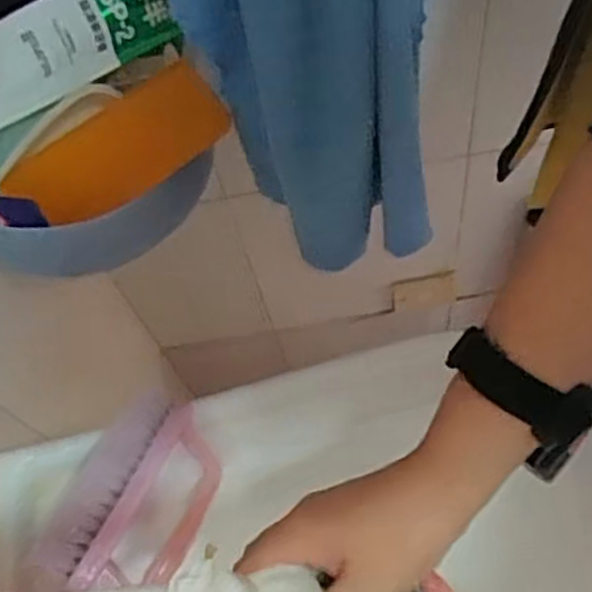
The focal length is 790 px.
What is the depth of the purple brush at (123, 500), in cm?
48.8
